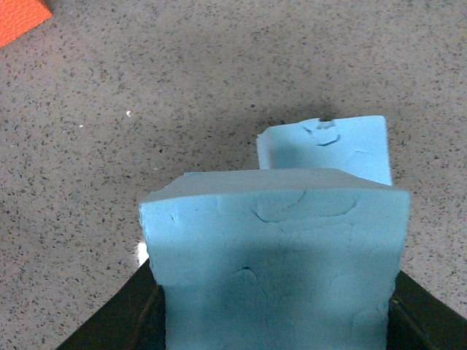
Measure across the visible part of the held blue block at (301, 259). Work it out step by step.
Actual span ≈ 5.9 cm
Edge pixels: (150, 259), (399, 259)
Span in the image = 399 − 150 = 249 px
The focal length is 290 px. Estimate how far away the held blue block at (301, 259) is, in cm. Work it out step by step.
Distance from the camera = focal length × actual span ÷ span in the image = 290 × 5.9 ÷ 249 = 6.9 cm
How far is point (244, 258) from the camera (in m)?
0.066
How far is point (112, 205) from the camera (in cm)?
20.1
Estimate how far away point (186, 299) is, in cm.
7.1
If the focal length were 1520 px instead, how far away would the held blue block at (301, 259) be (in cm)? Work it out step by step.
Distance from the camera = focal length × actual span ÷ span in the image = 1520 × 5.9 ÷ 249 = 36.0 cm
